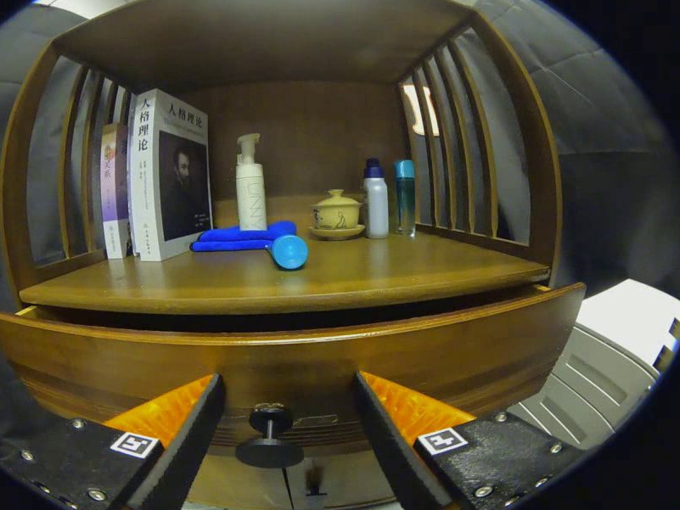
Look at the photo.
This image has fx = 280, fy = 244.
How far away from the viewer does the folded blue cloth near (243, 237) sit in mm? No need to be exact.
355 mm.
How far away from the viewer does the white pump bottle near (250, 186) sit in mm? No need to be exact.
385 mm.
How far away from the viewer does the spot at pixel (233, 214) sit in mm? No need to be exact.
481 mm.
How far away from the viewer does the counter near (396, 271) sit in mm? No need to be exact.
241 mm.
